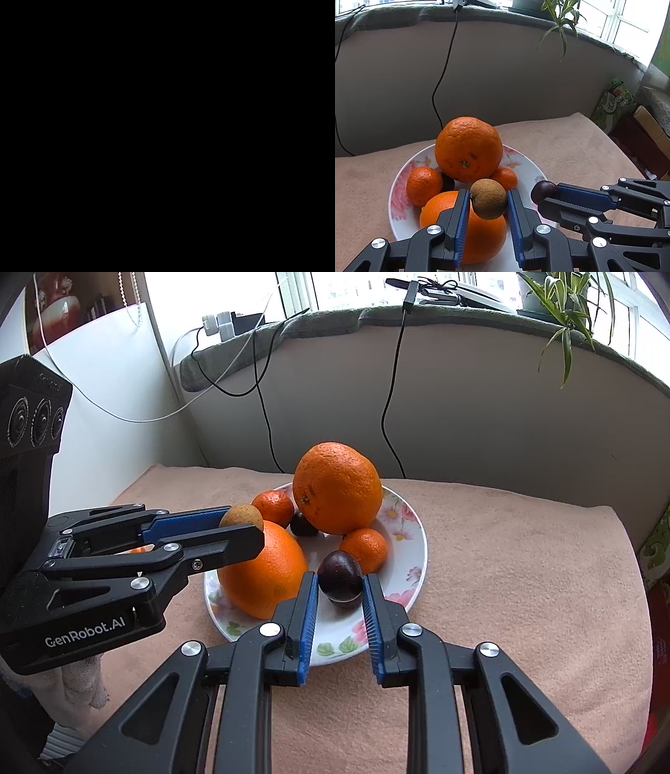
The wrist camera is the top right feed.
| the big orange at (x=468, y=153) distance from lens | 175 mm. |
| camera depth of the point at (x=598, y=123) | 778 mm. |
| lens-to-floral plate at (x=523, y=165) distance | 234 mm. |
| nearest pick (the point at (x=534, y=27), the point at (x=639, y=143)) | The point at (x=534, y=27). |
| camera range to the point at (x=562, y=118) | 405 mm. |
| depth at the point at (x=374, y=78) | 279 mm. |
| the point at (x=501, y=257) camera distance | 151 mm. |
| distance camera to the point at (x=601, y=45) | 529 mm. |
